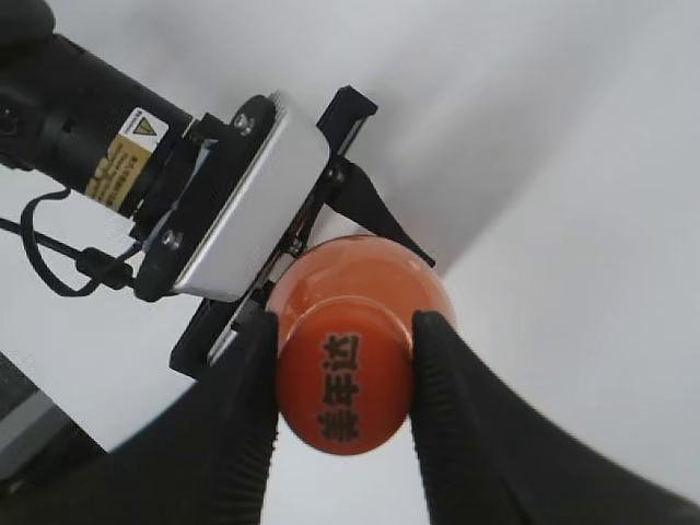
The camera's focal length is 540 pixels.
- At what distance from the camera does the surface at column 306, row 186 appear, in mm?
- 183 mm
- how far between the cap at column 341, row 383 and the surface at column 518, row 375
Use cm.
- 26 cm
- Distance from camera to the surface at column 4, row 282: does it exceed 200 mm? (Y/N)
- Y
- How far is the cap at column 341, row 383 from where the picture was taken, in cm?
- 11 cm
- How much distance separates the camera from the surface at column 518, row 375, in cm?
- 34 cm
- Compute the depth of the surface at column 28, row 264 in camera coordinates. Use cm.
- 37 cm
